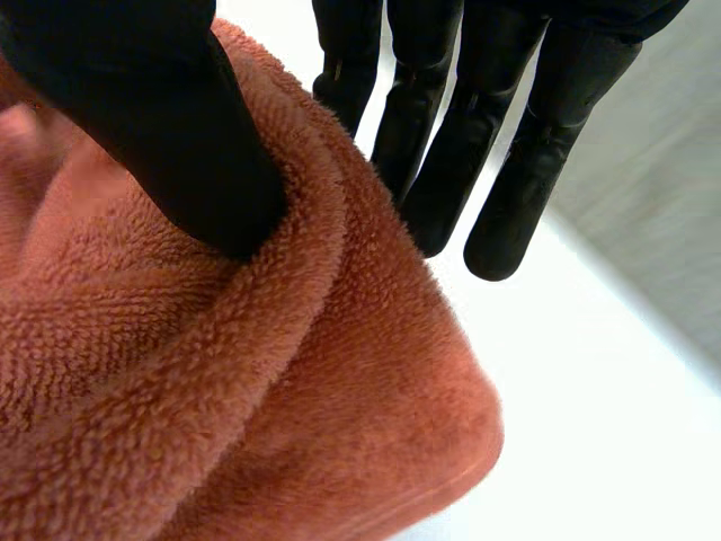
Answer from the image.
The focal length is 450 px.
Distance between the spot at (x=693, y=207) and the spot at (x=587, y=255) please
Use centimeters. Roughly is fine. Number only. 12
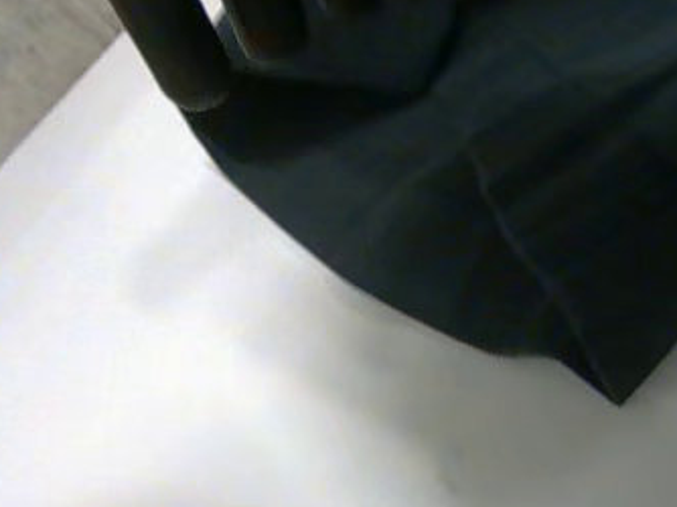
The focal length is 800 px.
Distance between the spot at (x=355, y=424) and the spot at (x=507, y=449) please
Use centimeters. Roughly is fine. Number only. 4
